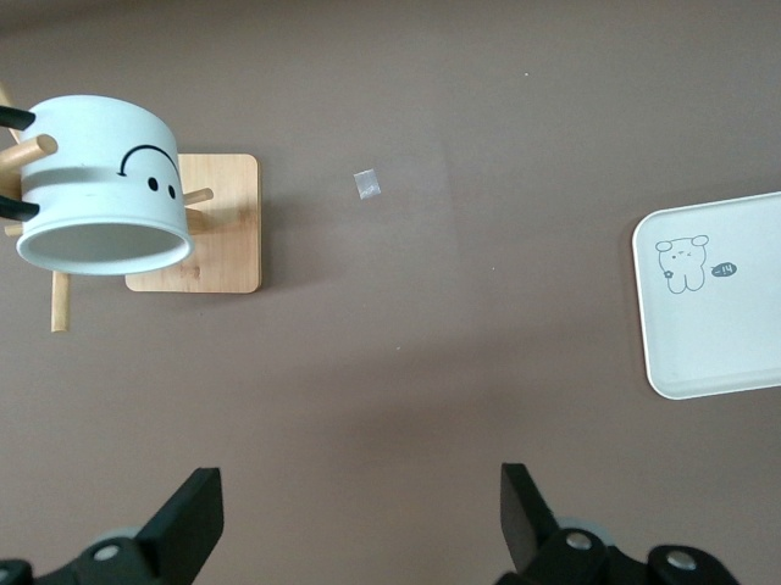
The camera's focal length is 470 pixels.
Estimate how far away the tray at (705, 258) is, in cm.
54.8
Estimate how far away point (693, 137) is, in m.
0.53
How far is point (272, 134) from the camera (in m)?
0.54
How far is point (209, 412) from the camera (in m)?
0.57
